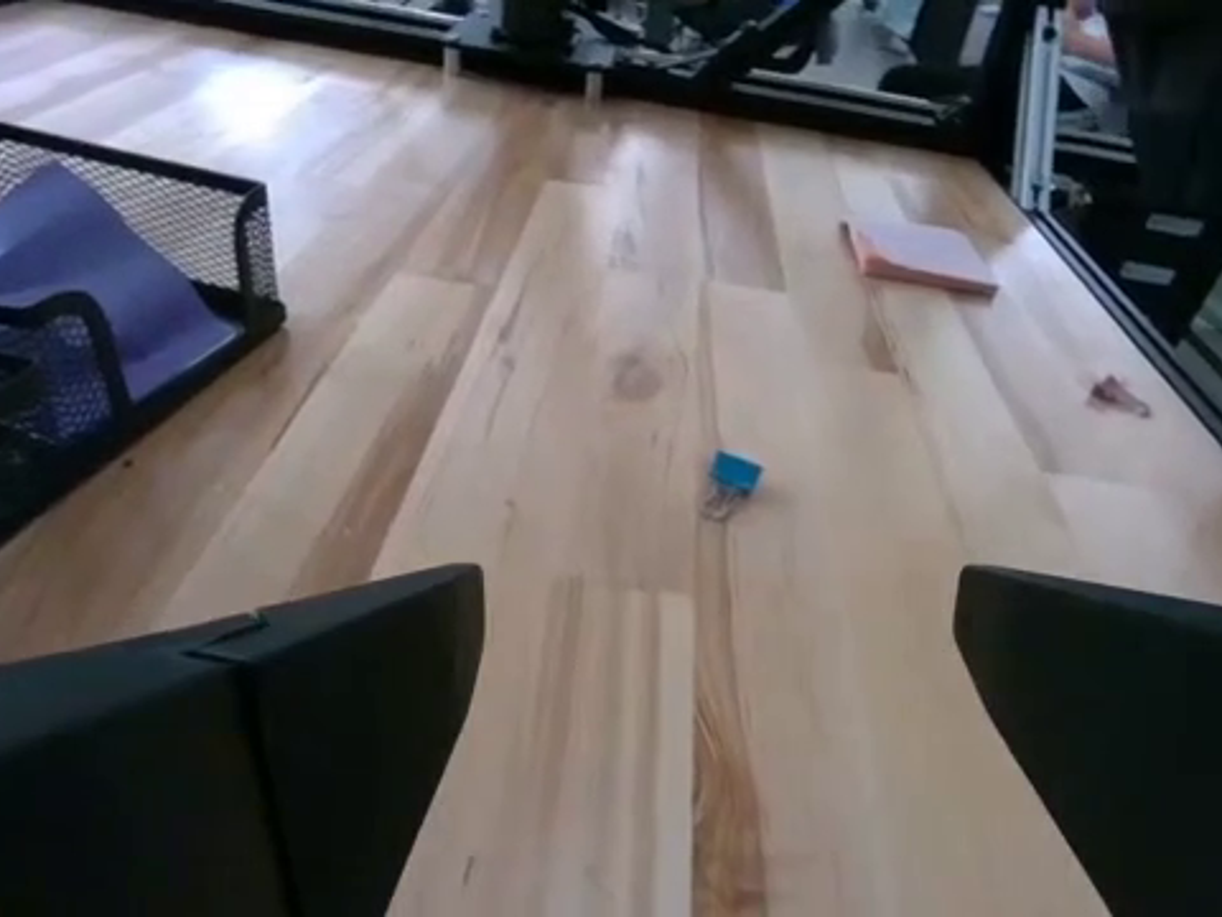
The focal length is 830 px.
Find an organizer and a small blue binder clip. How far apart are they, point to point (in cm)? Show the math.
Organizer: at (31, 444), depth ≈ 22.4 cm
Small blue binder clip: at (734, 475), depth ≈ 27.9 cm
Gap across the image ≈ 19.7 cm
Depth gap = 27.9 − 22.4 = 5.5 cm
Straight-line distance = √(gap across the image² + depth gap²) = √(19.7² + 5.5²) = 20.5 cm
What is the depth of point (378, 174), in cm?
45.7
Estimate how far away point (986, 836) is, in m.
0.193
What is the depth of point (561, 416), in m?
0.301
